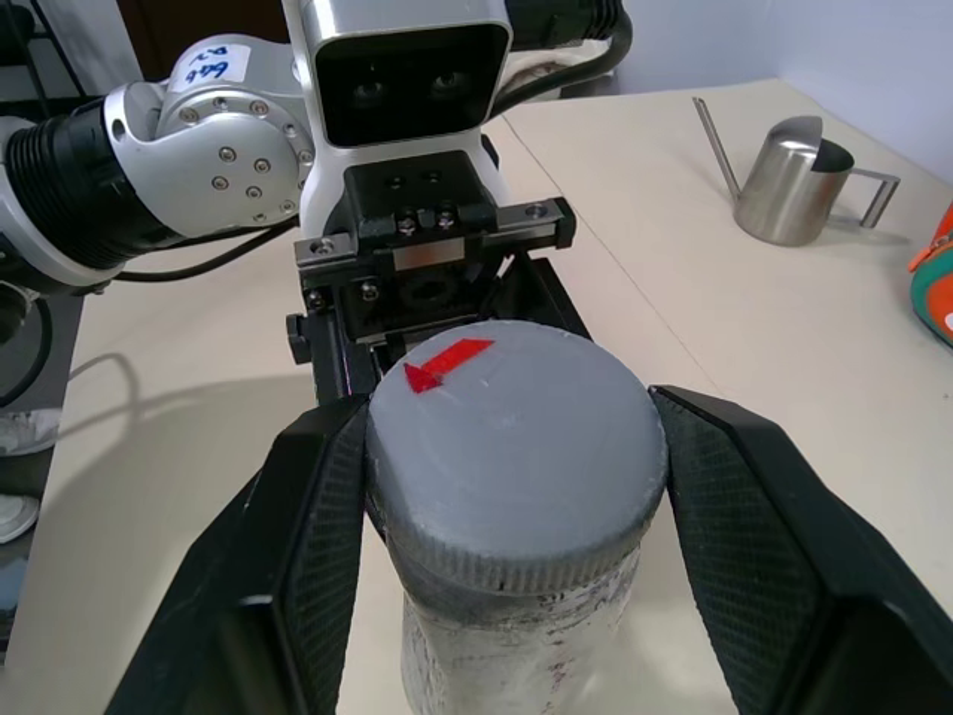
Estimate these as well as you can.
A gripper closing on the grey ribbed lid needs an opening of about 4.7cm.
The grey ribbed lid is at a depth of 8.8cm.
